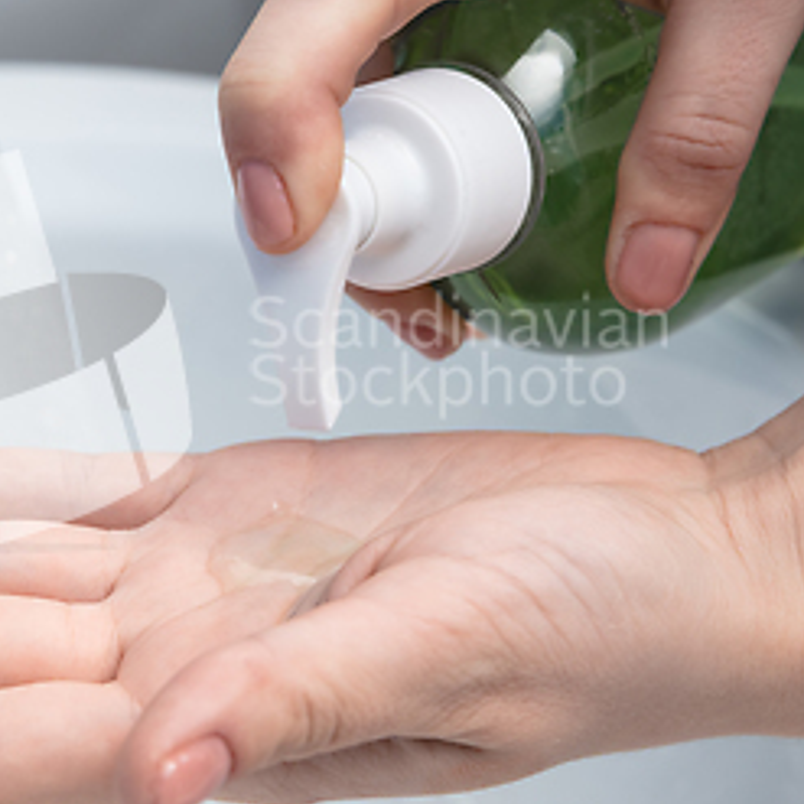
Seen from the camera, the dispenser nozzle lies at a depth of 32cm.
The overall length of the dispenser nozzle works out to 6cm.
